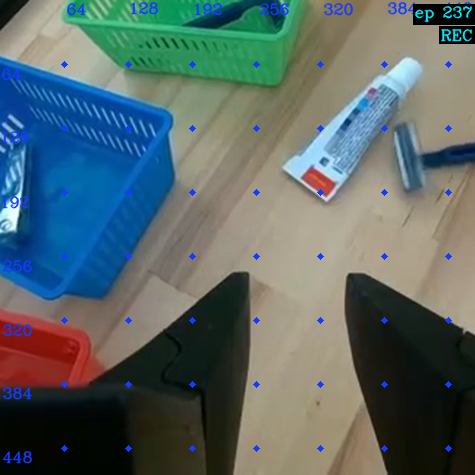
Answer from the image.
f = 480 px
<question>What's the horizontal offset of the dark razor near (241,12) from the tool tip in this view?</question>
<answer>2.3 centimeters to the left</answer>
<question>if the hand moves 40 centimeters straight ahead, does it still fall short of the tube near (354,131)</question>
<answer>No</answer>
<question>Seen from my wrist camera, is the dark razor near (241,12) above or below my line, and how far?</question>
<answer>7.7 centimeters up</answer>
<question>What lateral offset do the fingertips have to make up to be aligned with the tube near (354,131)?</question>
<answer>4.6 centimeters to the right</answer>
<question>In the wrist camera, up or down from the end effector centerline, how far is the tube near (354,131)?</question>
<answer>0.7 centimeters up</answer>
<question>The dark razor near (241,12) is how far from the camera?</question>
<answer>33.9 centimeters</answer>
